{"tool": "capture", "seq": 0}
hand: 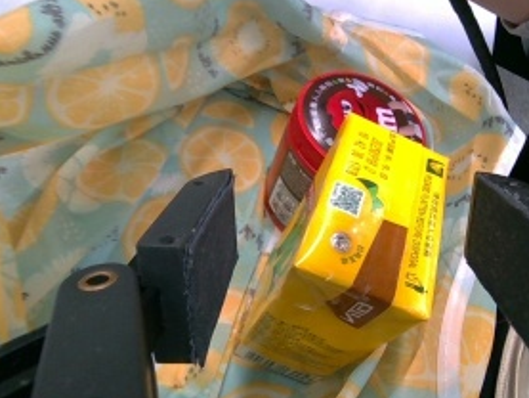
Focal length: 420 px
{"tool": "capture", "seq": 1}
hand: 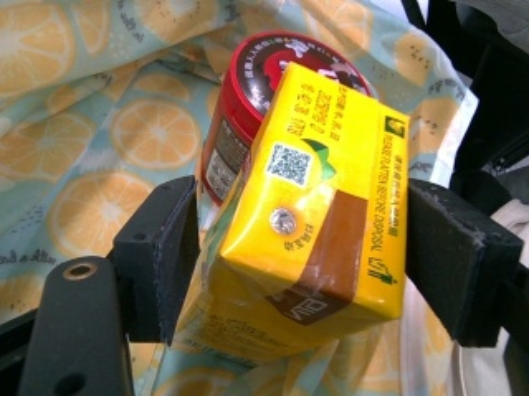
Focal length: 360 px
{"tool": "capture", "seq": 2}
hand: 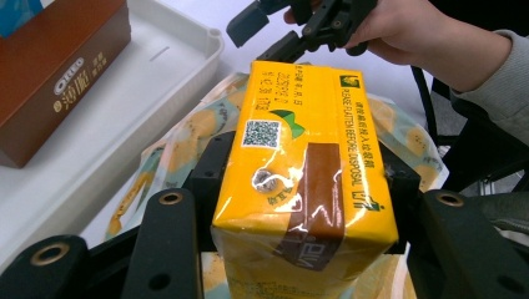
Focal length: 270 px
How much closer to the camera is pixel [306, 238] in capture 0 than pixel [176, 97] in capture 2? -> 0.153m
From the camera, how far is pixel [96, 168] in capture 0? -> 0.206m
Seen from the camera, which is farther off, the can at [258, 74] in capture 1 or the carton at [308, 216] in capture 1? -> the can
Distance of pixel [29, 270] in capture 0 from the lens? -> 0.168m
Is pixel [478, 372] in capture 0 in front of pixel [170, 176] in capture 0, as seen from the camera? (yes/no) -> yes
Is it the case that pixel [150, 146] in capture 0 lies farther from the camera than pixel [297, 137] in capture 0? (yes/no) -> yes
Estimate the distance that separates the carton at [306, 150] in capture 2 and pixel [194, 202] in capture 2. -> 0.035m
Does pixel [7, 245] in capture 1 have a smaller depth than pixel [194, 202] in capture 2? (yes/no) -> no
